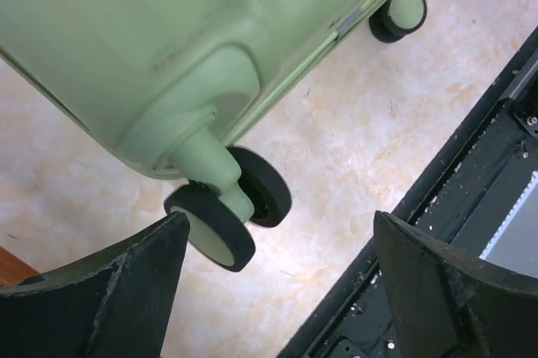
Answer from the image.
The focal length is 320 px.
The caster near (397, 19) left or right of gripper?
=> Right.
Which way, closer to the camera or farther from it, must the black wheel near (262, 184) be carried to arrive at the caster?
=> Farther.
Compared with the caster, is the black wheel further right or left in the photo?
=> Left.
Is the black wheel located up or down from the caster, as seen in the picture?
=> Down.
